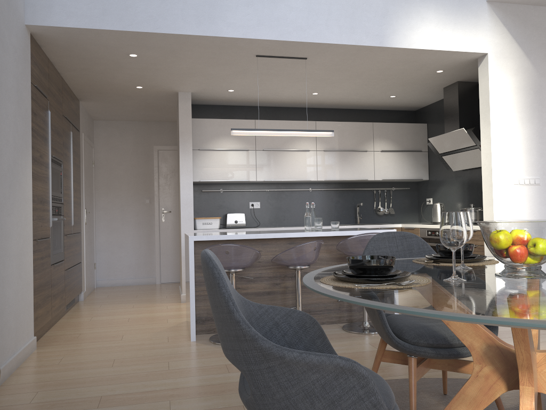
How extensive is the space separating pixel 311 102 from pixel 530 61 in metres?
2.62

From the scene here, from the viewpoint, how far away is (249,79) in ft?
17.1

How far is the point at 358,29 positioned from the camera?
422cm

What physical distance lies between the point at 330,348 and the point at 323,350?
0.11 ft

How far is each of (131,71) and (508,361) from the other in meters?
4.34

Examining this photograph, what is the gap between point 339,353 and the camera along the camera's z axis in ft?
11.1

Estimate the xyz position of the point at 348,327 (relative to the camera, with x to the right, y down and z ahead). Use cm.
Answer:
(66, 106, 411)

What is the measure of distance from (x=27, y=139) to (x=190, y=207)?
2.26 metres

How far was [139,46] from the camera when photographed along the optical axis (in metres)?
4.11

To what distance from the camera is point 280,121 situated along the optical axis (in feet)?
20.3

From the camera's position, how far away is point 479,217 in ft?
17.5

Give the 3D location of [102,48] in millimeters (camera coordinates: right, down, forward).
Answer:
(-1497, -1371, 4142)

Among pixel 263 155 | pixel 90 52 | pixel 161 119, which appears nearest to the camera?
pixel 90 52

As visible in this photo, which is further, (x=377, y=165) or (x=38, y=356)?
(x=377, y=165)

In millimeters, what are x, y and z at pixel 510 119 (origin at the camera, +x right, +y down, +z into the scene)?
(2287, -824, 4552)

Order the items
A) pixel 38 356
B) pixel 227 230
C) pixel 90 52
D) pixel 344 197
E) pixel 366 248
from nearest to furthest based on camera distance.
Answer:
pixel 366 248 < pixel 38 356 < pixel 90 52 < pixel 227 230 < pixel 344 197

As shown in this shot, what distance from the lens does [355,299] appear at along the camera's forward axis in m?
1.22

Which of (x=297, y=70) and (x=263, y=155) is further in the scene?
(x=263, y=155)

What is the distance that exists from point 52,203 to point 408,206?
15.6 ft

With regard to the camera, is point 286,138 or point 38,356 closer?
point 38,356

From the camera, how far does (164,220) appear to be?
7295mm

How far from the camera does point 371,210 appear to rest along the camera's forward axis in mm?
6788

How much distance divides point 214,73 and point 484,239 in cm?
390
